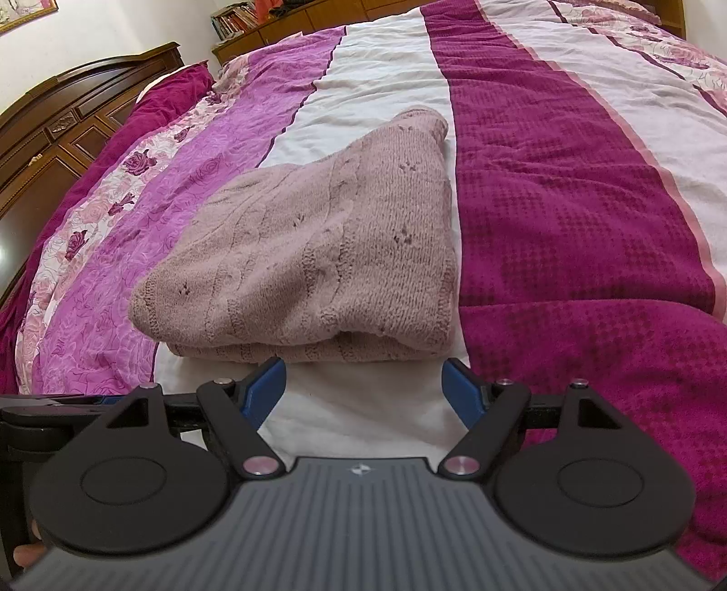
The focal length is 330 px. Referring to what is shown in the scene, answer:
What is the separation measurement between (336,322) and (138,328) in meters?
0.159

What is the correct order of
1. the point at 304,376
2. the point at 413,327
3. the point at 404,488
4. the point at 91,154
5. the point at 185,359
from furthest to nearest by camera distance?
the point at 91,154 > the point at 185,359 > the point at 304,376 > the point at 413,327 > the point at 404,488

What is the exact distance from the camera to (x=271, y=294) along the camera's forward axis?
0.188 m

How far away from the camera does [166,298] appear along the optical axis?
212 millimetres

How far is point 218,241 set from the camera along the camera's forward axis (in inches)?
9.92

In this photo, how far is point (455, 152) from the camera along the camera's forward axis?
0.318m

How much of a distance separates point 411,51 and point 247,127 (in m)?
0.418

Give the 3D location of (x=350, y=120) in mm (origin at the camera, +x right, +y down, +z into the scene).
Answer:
(-20, -239, 463)

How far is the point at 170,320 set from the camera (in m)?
0.207

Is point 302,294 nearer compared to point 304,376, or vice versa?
point 302,294

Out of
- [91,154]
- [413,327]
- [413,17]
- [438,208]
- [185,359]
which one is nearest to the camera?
[413,327]

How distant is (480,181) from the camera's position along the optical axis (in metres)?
0.262

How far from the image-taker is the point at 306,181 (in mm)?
256

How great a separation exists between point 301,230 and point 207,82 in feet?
4.977

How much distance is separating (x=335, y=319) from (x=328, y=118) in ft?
1.447

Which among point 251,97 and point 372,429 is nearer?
point 372,429

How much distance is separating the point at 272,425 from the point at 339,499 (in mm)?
172

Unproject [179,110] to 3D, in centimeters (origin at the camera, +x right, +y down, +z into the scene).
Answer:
(-74.7, -69.9, 110.3)

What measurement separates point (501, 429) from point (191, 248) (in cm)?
24.9

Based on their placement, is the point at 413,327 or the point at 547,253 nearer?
the point at 413,327

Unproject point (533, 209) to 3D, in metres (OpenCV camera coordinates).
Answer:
(0.123, -0.052, 0.220)

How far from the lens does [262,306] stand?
0.625 feet

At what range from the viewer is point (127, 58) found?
1.222 m
